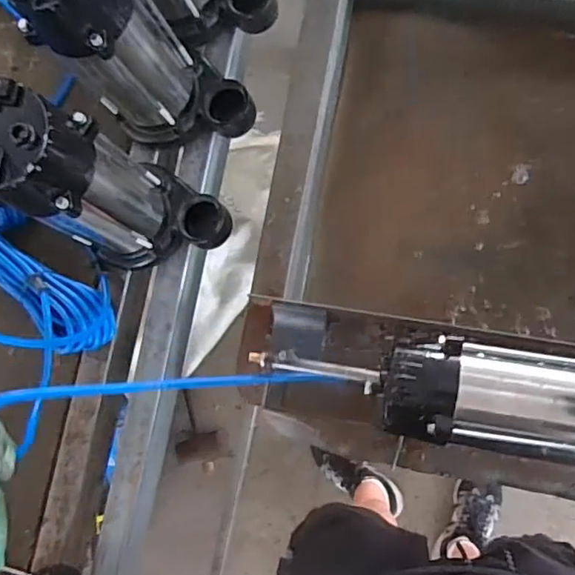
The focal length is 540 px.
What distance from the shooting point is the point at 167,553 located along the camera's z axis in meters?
1.29

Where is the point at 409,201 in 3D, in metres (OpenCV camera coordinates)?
(0.166, -0.108, 0.721)

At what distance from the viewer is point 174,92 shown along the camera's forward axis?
2.111ft

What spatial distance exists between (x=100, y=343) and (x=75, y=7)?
13.16 inches

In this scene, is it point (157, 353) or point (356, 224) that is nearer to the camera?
point (157, 353)

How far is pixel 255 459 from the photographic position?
4.536ft

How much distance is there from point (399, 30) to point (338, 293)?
37.3 centimetres

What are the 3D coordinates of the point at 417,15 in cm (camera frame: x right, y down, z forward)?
(18.2, -36.1, 76.0)

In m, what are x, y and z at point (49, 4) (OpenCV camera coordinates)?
(-0.187, -0.222, 0.476)

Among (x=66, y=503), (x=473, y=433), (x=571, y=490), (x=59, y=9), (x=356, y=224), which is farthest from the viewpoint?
(x=356, y=224)

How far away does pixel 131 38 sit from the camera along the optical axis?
0.55 metres

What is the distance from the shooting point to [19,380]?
0.70m

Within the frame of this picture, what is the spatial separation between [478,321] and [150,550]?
1.03 m

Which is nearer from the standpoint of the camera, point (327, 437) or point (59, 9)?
point (59, 9)

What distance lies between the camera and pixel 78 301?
0.63m

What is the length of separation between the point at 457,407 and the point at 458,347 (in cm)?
5.2

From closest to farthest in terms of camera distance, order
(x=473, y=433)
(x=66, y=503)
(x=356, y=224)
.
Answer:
(x=473, y=433) < (x=66, y=503) < (x=356, y=224)

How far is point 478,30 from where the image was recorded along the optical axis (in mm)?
746

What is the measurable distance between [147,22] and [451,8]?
1.357ft

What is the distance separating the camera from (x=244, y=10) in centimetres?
68.3

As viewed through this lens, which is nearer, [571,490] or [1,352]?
[571,490]

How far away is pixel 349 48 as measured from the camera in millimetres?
777

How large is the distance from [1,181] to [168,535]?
3.611 feet
